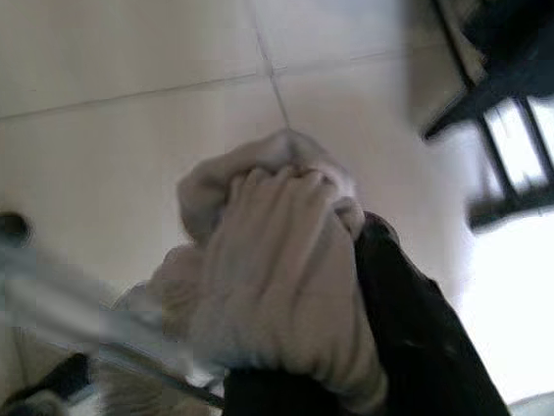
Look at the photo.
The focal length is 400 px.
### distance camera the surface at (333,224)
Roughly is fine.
Roughly 7 cm from the viewpoint.

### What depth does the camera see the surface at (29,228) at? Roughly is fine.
That's 71 cm.

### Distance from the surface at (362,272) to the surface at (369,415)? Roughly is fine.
Roughly 2 cm.

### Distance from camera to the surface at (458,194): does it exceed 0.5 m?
yes

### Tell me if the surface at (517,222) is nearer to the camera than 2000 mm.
yes

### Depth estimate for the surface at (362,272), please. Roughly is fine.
Estimated at 7 cm.

